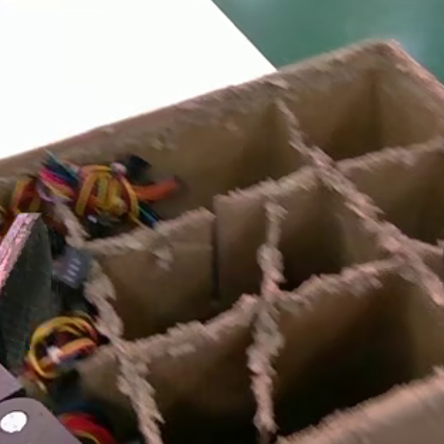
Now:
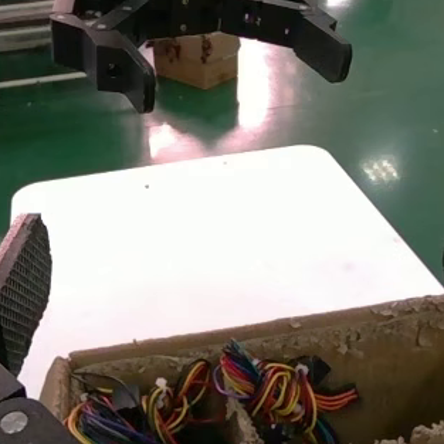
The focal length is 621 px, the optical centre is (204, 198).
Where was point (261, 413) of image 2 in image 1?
[86, 210]
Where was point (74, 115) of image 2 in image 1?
out of view
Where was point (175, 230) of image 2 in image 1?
[21, 61]
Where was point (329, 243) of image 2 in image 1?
[175, 50]
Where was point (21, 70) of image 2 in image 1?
out of view
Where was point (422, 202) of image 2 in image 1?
out of view
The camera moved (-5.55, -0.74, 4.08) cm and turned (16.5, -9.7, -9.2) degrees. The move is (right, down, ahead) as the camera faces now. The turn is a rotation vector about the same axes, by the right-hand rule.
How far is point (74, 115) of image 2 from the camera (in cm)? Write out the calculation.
Match in image 1: out of view, so can't triangulate
Depth by eye ≈ 300.4 cm
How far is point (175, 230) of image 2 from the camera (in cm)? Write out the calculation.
Match in image 1: (21, 61)
Lens distortion: small
Corrected for the turn = (21, 61) rotated by (-16.5, 9.7, 9.2) degrees = (143, 226)
Shift in x = 143 − 175 = -32 px
Pixels from centre = 143 − 204 = -61 px
Depth = (focal length × move right − pixels from centre × move ahead) / shift = (621 × (-5.55) − (-61) × 4.08) / (-32) = (-3446.55 − (-248.88)) / (-32) = -3197.67 / (-32) = 99.9 cm
